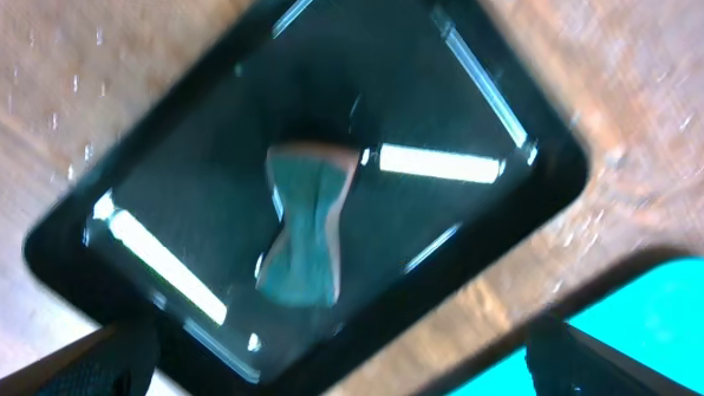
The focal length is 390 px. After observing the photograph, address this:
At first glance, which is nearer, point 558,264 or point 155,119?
point 155,119

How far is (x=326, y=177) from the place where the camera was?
20.6 centimetres

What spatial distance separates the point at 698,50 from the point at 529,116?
115 millimetres

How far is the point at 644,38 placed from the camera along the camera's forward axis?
0.755 ft

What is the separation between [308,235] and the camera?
0.706 ft

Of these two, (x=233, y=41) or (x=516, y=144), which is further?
(x=516, y=144)

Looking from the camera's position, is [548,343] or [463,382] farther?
[463,382]

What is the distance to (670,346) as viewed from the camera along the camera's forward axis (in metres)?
0.29

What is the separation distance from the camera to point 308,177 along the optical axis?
0.675 feet

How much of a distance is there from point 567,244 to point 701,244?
98 mm

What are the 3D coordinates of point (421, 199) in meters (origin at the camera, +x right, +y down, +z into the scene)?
(0.044, 0.001, 0.246)

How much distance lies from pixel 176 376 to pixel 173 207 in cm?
10.4

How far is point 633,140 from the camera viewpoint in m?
0.25

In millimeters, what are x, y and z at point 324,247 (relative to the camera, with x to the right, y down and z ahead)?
(-16, 28, 219)

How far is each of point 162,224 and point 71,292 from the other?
6.0 centimetres

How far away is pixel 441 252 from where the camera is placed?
25.4 cm

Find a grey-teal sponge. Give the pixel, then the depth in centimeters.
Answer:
[305,224], 21.3 centimeters

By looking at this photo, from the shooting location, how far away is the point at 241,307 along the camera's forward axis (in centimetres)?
26.0
